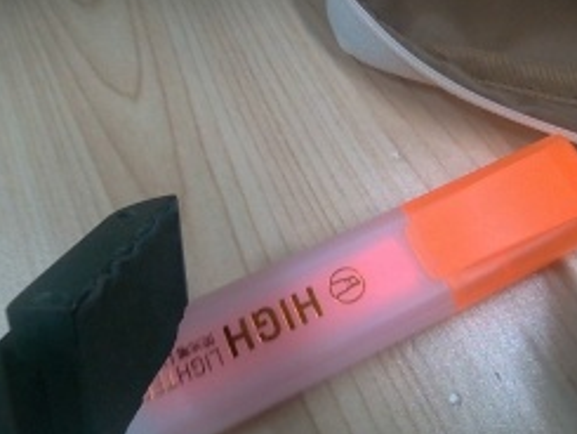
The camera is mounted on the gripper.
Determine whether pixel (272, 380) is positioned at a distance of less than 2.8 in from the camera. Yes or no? no
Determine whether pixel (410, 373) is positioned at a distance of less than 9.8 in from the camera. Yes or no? yes
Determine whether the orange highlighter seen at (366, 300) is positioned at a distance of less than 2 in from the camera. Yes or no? no
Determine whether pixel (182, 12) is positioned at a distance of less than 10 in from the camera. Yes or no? yes
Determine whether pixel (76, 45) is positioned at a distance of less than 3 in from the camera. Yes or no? no
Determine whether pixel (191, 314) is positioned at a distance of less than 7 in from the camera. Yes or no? yes
